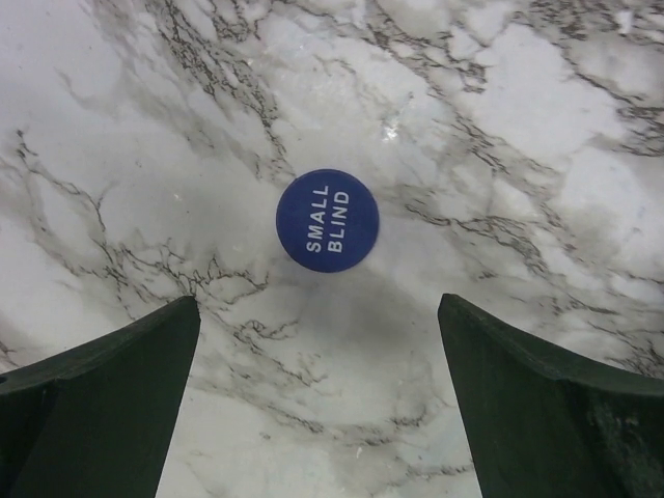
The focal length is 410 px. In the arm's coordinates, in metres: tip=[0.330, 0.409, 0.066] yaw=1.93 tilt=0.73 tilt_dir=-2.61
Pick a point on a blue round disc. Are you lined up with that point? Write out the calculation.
Blue round disc: pixel (326, 220)
Where the gripper would land if lowered vertically: (337, 277)
Gap right in the image: about -0.005 m
Gap up in the image: about 0.027 m
Image right, in the arm's axes = (cos(yaw), sin(yaw)) = (cos(1.93), sin(1.93)) = (-0.352, 0.936)
Image up, in the arm's axes = (-sin(yaw), cos(yaw)) = (-0.936, -0.352)
Move = gap right * image right + gap up * image up = -0.005 * (-0.352, 0.936) + 0.027 * (-0.936, -0.352) = (-0.024, -0.014) m
New position = tip + move = (0.330, 0.409) + (-0.024, -0.014) = (0.306, 0.395) m
Length of the move = sqrt((-0.024)^2 + (-0.014)^2) = 0.028 m
Lined up (within 0.02 m)? 0.028 >= 0.02, so no
